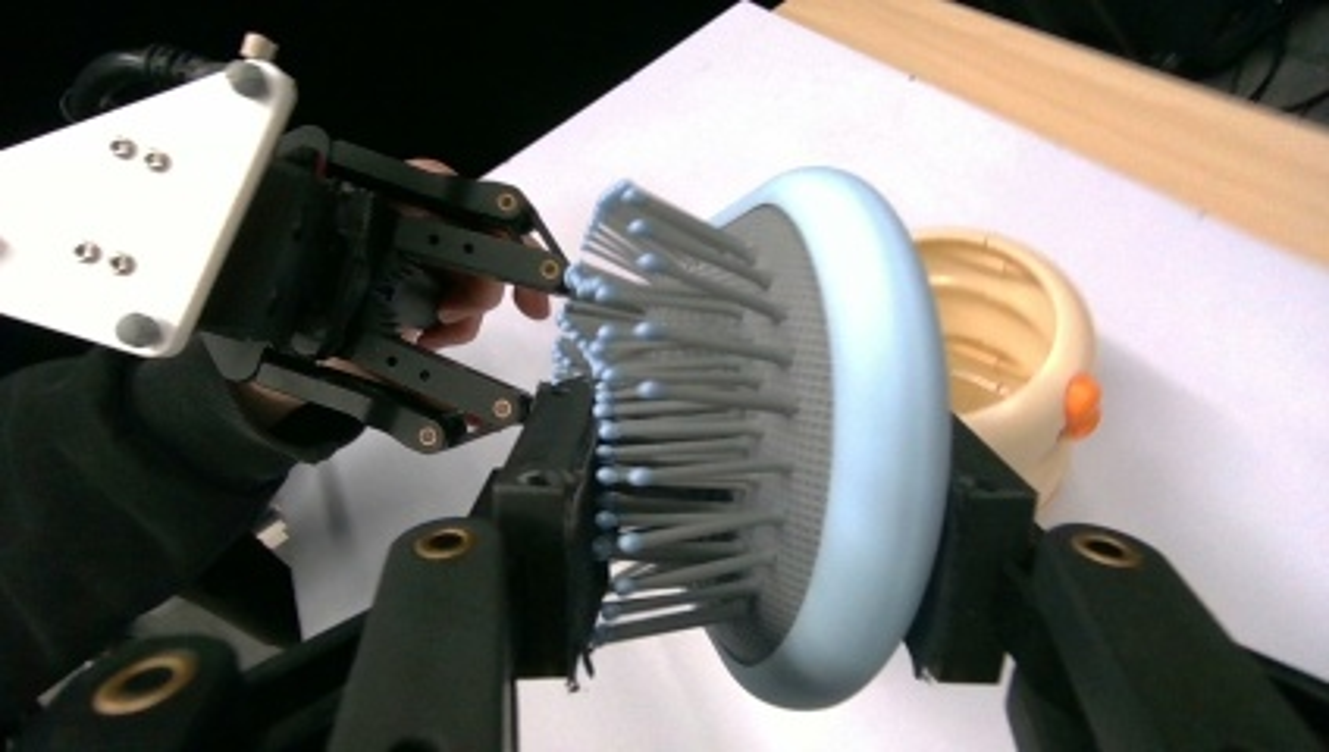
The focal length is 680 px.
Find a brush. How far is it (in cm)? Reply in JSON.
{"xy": [750, 330], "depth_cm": 8.8}
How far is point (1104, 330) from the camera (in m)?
0.31
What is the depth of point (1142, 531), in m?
0.26
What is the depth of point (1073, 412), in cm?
21.0
